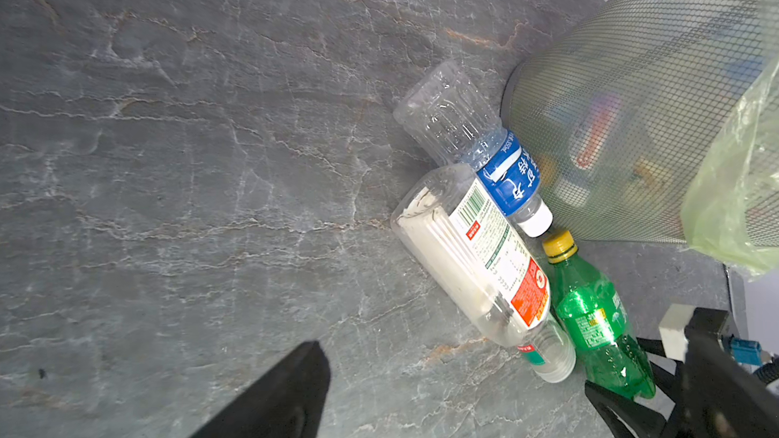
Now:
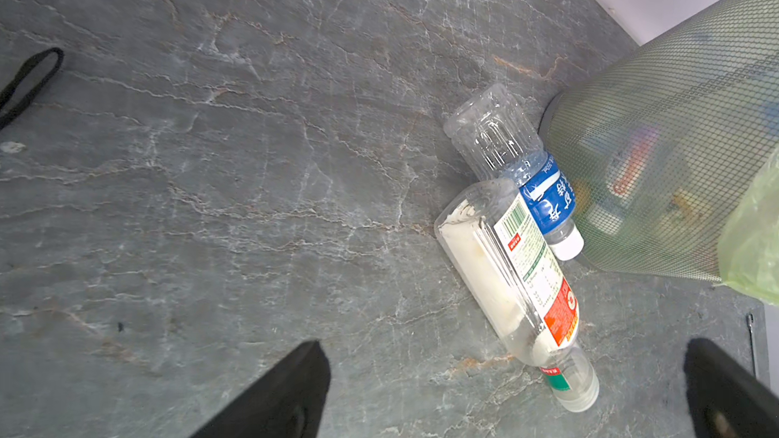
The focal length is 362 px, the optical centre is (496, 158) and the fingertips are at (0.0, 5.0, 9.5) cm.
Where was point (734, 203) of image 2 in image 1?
[694, 170]
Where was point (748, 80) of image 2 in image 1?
[704, 40]
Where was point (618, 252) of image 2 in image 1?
[587, 222]
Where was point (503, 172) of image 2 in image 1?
[460, 155]
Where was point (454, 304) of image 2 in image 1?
[422, 294]
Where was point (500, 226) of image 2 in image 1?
[456, 216]
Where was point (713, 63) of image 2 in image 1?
[672, 24]
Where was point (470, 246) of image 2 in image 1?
[429, 238]
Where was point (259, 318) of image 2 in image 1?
[205, 340]
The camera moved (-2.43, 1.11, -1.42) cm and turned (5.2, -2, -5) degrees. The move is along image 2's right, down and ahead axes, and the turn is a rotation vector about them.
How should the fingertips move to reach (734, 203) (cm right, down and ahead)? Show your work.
In image 1: (694, 170)
Lens distortion: small
With the camera's turn undone = (694, 170) rotated by (-5.2, 2, 5) degrees = (709, 222)
Disparity in x = 709 − 734 = -25 px
Pixels from centre = 709 − 496 = 213 px
Depth = (focal length × move right − pixels from centre × move ahead) ÷ disparity = (362 × (-2.43) − 213 × (-1.42)) ÷ (-25) = (-879.66 − (-302.46)) ÷ (-25) = -577.2 ÷ (-25) = 23.1 cm
Right of the camera ≈ 15.2 cm
Down from the camera ≈ 2.7 cm
Offset = (right, down, depth) − fingertips = (15.2, 2.7, 23.1) − (0.0, 5.0, 9.5) = (15.2, -2.3, 13.6) cm
Is that point where the fingertips would close? no
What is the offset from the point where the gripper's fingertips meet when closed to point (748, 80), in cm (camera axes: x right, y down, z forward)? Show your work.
In image 1: (704, 40)
Lens distortion: small
With the camera's turn undone = (704, 40) rotated by (-5.2, 2, 5) degrees = (724, 92)
Disparity in x = 724 − 748 = -24 px
Pixels from centre = 724 − 496 = 228 px
Depth = (focal length × move right − pixels from centre × move ahead) ÷ disparity = (362 × (-2.43) − 228 × (-1.42)) ÷ (-24) = (-879.66 − (-323.76)) ÷ (-24) = -555.9 ÷ (-24) = 23.2 cm
Right of the camera ≈ 16.2 cm
Down from the camera ≈ -4.7 cm
Offset = (right, down, depth) − fingertips = (16.2, -4.7, 23.2) − (0.0, 5.0, 9.5) = (16.2, -9.7, 13.7) cm
Is that point where the fingertips would close? no
